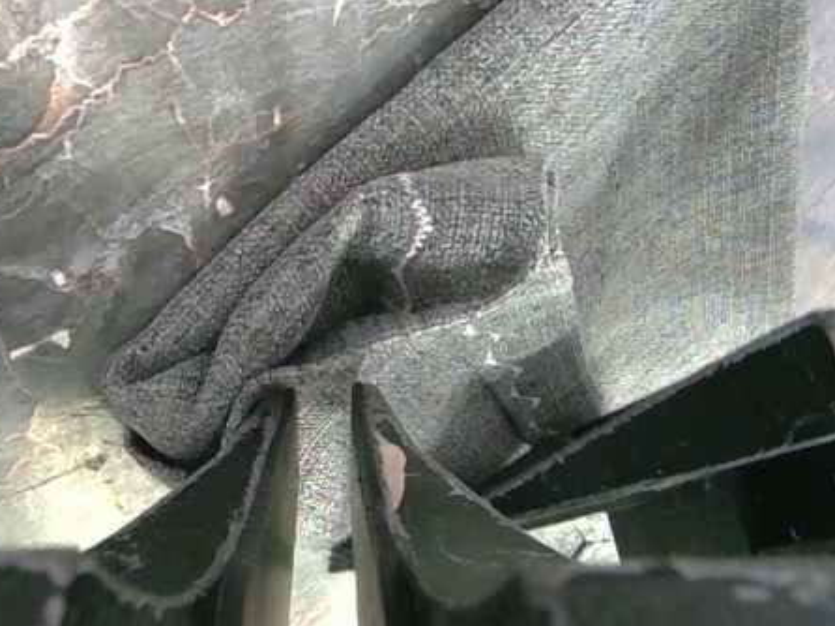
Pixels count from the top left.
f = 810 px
Query: How far does the cloth at pixel [528, 248] sit to either side of the jaws?
A) left: 4.0 centimetres
B) right: 4.0 centimetres
Result: B
Query: If the hand keeps moving straight where it points, how far until the fingertips are level with the cloth at pixel [528, 248]?
A) 8.8 centimetres
B) 5.7 centimetres
C) 2.4 centimetres
D) 3.7 centimetres
Result: C
